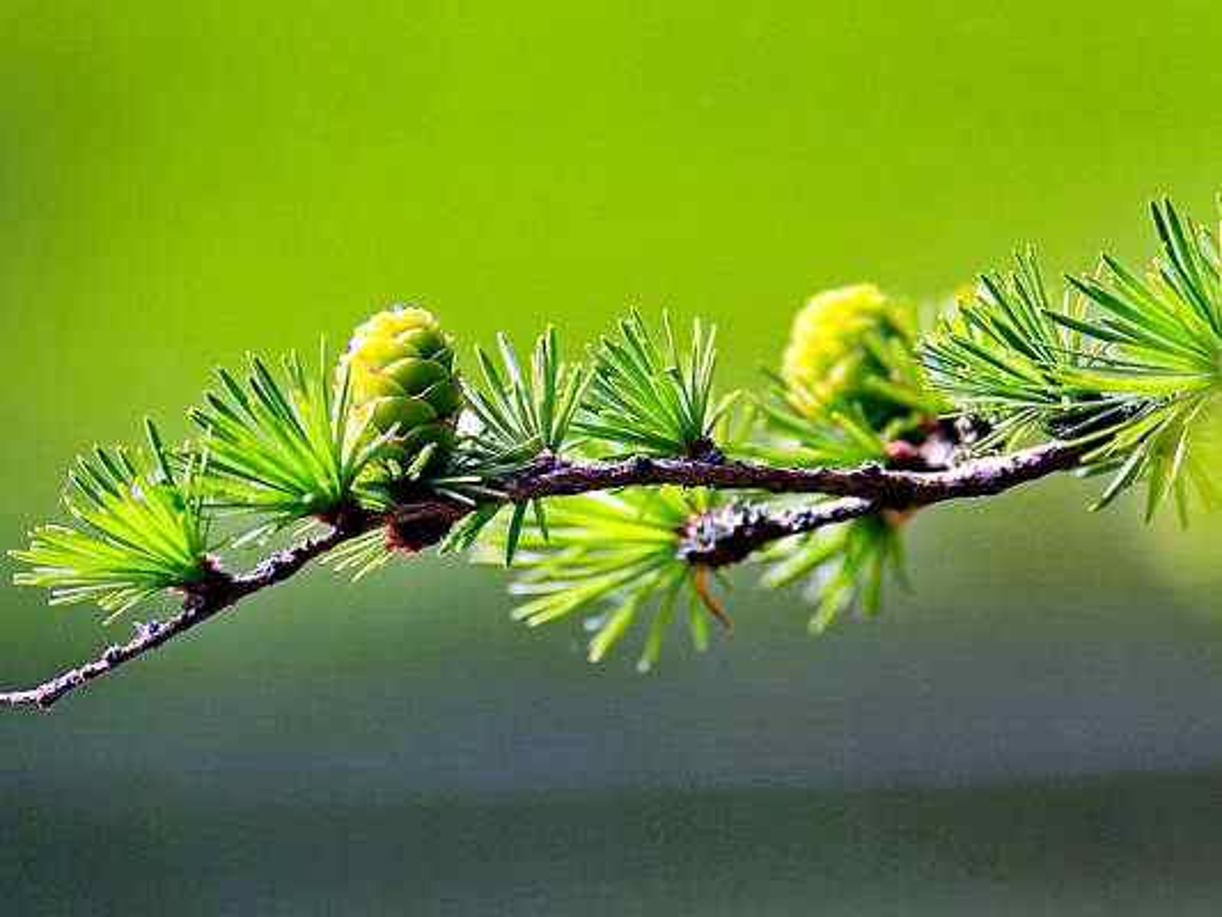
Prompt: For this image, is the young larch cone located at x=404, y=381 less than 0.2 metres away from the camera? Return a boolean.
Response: false

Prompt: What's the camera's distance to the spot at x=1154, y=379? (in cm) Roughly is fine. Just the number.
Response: 36

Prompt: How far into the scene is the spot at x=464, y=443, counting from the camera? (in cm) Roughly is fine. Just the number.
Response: 38

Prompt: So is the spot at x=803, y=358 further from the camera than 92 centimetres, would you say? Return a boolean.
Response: false

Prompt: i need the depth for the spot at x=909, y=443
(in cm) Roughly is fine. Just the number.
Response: 43

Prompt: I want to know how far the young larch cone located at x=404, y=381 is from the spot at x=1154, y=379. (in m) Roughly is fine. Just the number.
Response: 0.11

